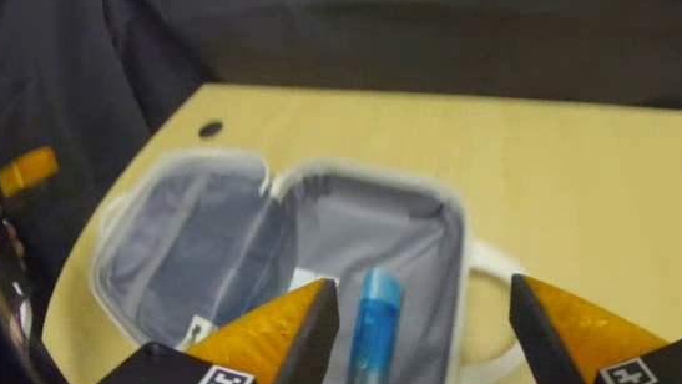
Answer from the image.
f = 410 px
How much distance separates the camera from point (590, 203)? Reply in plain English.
Looks like 0.436 meters.

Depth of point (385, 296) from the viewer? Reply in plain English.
Roughly 0.370 meters.

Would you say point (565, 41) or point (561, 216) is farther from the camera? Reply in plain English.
Point (565, 41) lies farther out.

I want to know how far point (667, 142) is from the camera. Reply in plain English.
Roughly 0.477 meters.

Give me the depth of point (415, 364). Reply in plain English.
Somewhere near 0.318 meters.

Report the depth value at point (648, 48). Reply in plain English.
0.481 meters from the camera.

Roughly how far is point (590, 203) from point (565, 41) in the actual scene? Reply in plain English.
Roughly 0.304 meters in a straight line.

